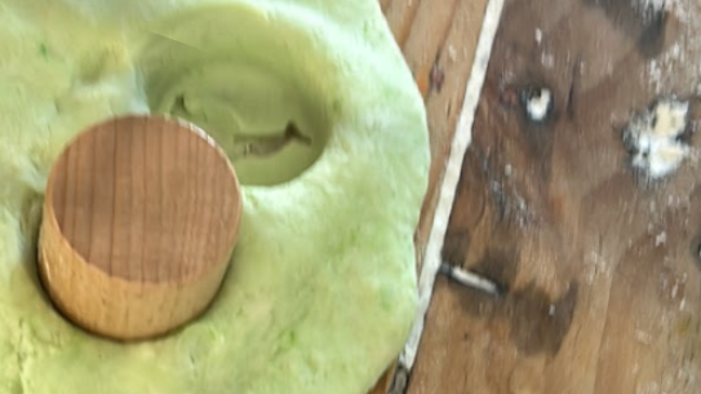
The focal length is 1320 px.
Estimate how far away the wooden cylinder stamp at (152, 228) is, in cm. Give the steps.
Edges: (139, 114), (139, 340)
True span ≈ 3.9 cm
Apparent span = 340 - 114 = 226 px
Depth = focal length * true span / apparent span = 1320 * 3.9 / 226 = 22.8 cm
